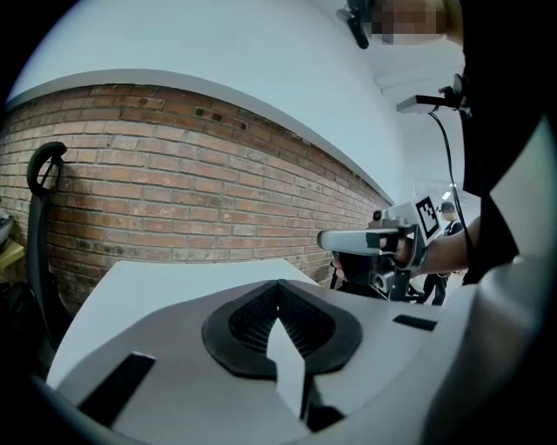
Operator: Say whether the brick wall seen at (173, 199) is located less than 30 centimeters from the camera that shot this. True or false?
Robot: False.
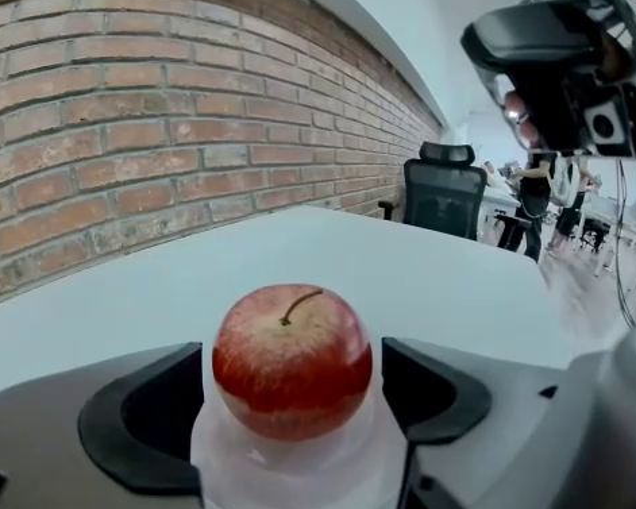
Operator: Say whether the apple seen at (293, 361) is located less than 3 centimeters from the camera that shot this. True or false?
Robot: False.
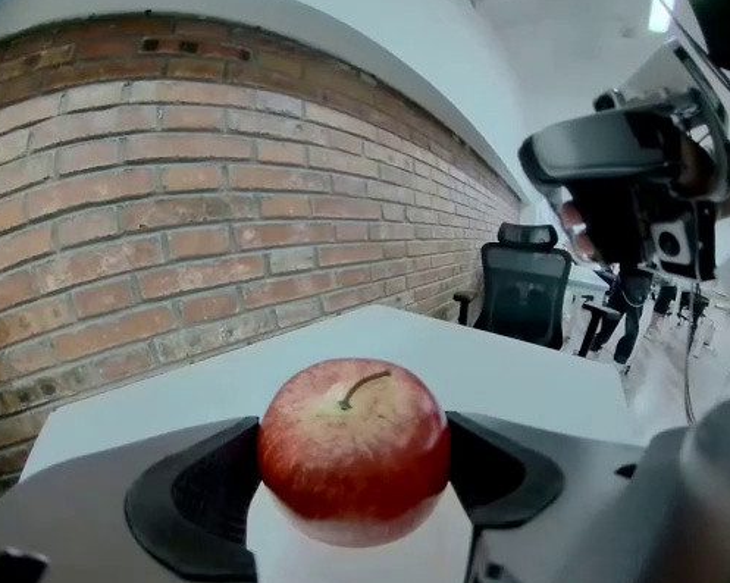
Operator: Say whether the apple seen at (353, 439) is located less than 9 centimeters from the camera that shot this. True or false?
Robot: True.
